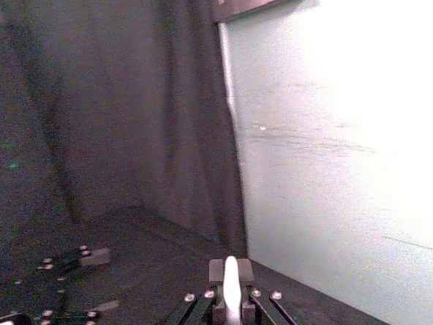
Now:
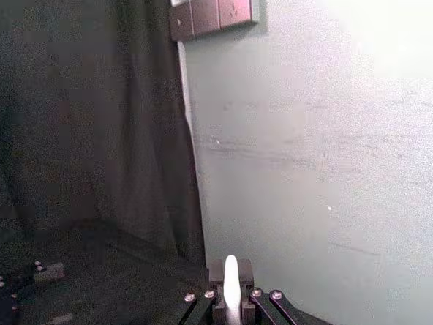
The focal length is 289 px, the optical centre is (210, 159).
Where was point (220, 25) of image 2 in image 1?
[267, 1]
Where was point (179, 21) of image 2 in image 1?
[221, 0]
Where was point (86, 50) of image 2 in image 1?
[128, 36]
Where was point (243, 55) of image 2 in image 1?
[290, 33]
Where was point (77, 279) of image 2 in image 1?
[122, 266]
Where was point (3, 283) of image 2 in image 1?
[51, 266]
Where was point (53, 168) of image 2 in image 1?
[98, 156]
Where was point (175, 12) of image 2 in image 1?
out of view
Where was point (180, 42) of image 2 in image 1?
[222, 23]
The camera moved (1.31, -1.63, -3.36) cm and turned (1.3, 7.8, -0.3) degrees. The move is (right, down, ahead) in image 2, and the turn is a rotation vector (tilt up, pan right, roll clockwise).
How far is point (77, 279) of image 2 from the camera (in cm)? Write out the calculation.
In image 1: (122, 266)
Lens distortion: small
Corrected for the turn = (122, 266) rotated by (-1.3, -7.8, 0.3) degrees = (75, 279)
Disparity in x = 75 - 77 = -2 px, too small to triangulate
Depth by eye ≈ 55.2 cm
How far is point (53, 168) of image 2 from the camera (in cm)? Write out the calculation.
In image 1: (98, 156)
Lens distortion: small
Corrected for the turn = (98, 156) rotated by (-1.3, -7.8, 0.3) degrees = (50, 162)
Disparity in y = 162 - 168 = -6 px, too small to triangulate
Depth by eye ≈ 75.8 cm
